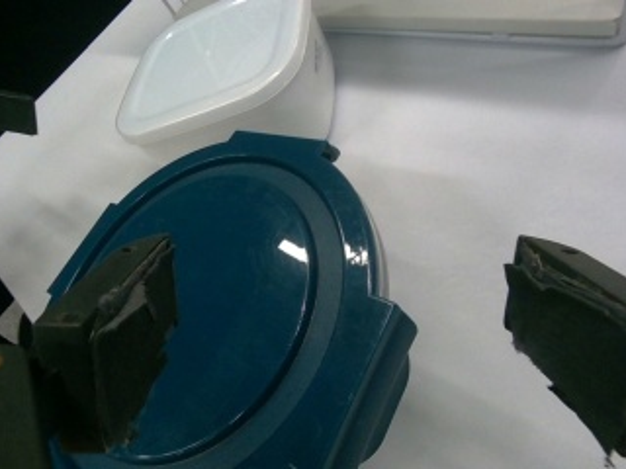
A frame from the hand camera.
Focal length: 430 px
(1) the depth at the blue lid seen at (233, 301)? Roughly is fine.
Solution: The distance from the camera to the blue lid seen at (233, 301) is 14 centimeters.
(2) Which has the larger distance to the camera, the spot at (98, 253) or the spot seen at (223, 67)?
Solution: Of the spot at (98, 253) and the spot seen at (223, 67), the one sitting further away is the spot seen at (223, 67).
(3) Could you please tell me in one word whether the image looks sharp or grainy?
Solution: Grainy
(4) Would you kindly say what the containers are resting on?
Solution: A white surface
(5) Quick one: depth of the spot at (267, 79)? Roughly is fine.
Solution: From the viewpoint of this photo, the spot at (267, 79) is 21 centimeters away.
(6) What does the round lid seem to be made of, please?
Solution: Shiny plastic
